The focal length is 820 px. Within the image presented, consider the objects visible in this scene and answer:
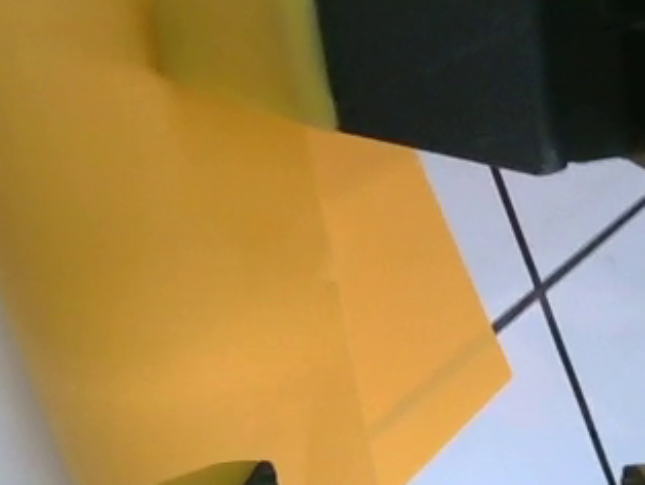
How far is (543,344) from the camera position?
0.858 feet

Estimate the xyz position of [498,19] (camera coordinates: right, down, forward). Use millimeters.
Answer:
(25, -32, 113)

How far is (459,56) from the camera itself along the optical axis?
4.53 inches

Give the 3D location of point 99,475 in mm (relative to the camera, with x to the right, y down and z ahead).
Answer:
(-42, 45, 166)

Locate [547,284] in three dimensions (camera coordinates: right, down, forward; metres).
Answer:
(0.075, 0.014, 0.265)

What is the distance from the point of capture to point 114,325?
160 mm

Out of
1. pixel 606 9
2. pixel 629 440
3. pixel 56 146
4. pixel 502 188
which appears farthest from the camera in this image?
pixel 629 440

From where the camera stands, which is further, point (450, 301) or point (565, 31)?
point (450, 301)

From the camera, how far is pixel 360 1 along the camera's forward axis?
11.6cm

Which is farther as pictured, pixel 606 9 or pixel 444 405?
pixel 444 405

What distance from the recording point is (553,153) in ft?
0.384

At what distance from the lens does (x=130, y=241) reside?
15.8cm

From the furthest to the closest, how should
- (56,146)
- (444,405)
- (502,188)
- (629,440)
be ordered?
1. (629,440)
2. (502,188)
3. (444,405)
4. (56,146)

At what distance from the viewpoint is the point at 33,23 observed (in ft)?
0.498

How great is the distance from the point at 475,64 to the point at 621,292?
0.656 ft

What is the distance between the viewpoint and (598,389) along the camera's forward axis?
0.277m

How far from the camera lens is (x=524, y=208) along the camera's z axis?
0.262m

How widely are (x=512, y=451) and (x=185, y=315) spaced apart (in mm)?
131

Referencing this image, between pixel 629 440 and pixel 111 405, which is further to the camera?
pixel 629 440

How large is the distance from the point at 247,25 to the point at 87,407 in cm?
8.1

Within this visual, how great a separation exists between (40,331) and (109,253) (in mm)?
19

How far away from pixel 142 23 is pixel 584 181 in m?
0.178

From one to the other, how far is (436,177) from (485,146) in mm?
122
